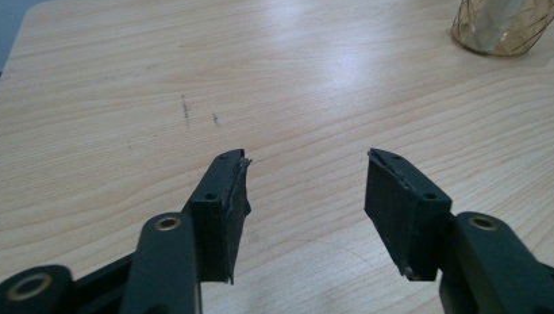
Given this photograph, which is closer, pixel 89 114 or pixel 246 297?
pixel 246 297

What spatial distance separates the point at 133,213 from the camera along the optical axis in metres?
0.174

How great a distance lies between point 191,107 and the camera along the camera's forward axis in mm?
233

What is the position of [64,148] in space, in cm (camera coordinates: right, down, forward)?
(-15.2, -0.6, 20.8)

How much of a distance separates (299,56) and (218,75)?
0.258 ft

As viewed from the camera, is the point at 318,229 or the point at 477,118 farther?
the point at 477,118

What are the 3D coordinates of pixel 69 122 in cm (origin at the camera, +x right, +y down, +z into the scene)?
(-16.1, -2.7, 22.5)

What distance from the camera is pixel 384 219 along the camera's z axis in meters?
0.091

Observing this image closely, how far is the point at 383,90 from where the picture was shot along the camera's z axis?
242 mm

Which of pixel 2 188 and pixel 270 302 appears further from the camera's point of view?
pixel 2 188

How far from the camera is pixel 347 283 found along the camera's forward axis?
14.5 cm

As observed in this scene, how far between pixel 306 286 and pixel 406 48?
24.4 cm

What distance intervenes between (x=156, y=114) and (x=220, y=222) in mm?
182

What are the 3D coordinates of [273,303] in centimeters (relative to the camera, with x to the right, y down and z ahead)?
(-0.2, 7.0, 14.0)

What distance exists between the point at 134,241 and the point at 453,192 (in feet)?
0.618

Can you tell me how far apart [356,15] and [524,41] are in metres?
0.158

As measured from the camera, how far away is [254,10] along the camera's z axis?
1.120 ft

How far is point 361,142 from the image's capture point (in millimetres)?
205

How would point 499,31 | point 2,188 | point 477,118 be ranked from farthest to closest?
point 499,31, point 477,118, point 2,188

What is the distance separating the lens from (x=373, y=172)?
0.325ft

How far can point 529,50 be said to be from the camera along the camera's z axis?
0.273 metres

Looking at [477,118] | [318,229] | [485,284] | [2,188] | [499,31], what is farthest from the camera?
[499,31]

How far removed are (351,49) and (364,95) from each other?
70 millimetres
